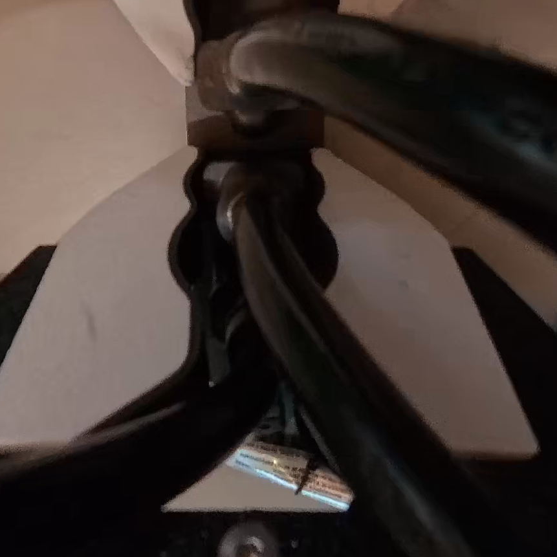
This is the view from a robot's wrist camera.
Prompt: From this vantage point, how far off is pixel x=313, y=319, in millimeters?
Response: Looking through the camera, pixel x=313, y=319 is about 70 mm away.

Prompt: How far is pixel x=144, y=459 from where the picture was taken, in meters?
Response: Pixel x=144, y=459 is at a depth of 0.064 m.

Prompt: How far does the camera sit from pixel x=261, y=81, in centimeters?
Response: Seen from the camera, pixel x=261, y=81 lies at a depth of 7.3 cm.

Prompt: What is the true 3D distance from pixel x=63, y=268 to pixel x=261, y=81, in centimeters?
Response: The segment joining pixel x=63, y=268 and pixel x=261, y=81 has a length of 4.6 cm.

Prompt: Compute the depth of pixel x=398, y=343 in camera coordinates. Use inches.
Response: In this image, the depth of pixel x=398, y=343 is roughly 3.1 in.

